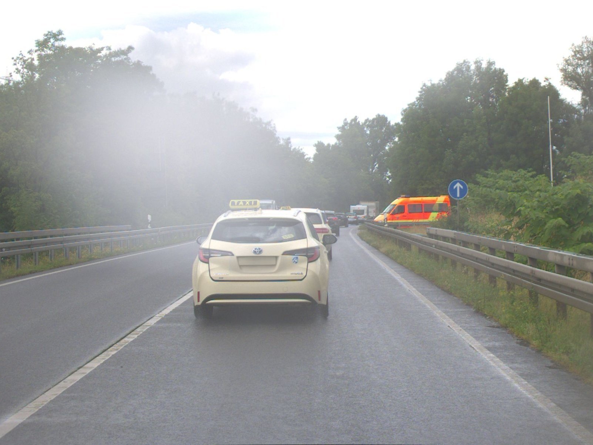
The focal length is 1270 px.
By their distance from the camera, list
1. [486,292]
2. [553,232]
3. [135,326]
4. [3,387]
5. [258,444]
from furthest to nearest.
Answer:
[553,232] > [486,292] > [135,326] > [3,387] > [258,444]

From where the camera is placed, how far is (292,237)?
51.3ft

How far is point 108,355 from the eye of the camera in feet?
41.7

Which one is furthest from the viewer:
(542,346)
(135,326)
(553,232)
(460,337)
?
(553,232)

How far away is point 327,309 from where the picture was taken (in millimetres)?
15678

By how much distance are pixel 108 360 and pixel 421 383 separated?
11.2 feet

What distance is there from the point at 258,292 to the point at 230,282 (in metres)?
0.37

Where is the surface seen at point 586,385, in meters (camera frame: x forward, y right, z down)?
(10.79, 2.47, 1.38)

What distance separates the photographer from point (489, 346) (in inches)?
537

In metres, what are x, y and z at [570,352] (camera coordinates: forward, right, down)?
(12.47, 2.70, 1.27)

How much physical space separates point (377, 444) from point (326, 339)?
24.7 feet

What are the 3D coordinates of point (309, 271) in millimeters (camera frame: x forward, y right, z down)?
(15491, 160, 597)

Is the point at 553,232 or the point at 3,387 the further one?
the point at 553,232

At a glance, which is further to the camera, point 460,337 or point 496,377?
point 460,337

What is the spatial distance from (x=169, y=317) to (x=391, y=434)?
8.97 m

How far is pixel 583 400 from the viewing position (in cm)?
992

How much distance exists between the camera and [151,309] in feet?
60.0

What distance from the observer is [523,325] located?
15.3 meters

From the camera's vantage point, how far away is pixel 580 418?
901 centimetres

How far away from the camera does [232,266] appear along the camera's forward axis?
50.8 feet

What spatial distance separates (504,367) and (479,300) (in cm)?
766

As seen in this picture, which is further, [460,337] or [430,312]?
[430,312]

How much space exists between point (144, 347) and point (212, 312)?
7.71 feet
